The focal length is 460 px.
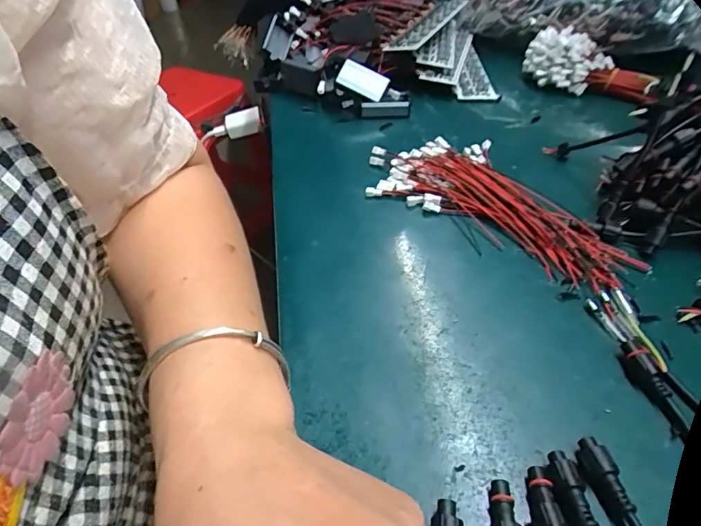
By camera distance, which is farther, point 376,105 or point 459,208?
point 376,105

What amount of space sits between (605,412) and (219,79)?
1.077 meters

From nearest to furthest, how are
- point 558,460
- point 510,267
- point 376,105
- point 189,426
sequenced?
point 189,426, point 558,460, point 510,267, point 376,105

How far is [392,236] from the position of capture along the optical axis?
340 millimetres

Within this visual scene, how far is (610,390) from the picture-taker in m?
0.241

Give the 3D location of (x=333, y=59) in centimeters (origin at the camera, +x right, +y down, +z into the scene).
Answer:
(-1.8, -22.4, 51.2)

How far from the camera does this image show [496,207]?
0.345 metres

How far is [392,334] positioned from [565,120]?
13.87 inches

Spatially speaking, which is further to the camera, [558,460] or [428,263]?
[428,263]

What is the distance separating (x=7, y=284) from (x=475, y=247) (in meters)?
0.268

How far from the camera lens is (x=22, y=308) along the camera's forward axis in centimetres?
14.5

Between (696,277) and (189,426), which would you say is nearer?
(189,426)

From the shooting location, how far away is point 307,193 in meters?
0.389

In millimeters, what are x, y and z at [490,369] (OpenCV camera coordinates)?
(77, 58, 254)

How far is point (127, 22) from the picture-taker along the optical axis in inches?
9.07

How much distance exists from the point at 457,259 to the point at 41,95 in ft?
0.813

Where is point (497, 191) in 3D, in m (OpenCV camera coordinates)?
(0.111, -0.054, 0.352)

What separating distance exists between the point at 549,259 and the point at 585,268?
2.2 centimetres

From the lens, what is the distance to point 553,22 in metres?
0.512

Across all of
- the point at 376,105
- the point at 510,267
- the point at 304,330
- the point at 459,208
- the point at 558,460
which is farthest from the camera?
the point at 376,105

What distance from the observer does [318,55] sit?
1.743 feet

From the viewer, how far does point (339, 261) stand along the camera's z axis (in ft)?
1.066

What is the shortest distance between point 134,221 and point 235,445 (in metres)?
0.148
